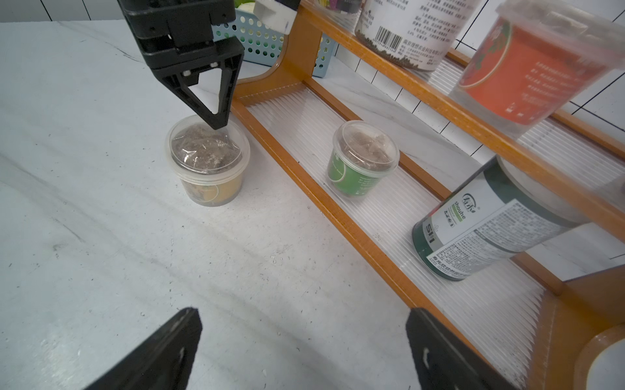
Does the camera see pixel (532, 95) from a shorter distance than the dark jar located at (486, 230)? Yes
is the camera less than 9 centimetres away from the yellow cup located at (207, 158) No
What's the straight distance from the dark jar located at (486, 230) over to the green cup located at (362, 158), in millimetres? They're about 126 millimetres apart.
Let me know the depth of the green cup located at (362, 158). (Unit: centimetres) Its depth is about 23.7 centimetres.
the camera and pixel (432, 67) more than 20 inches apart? No
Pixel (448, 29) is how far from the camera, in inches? Close to 6.5 inches.
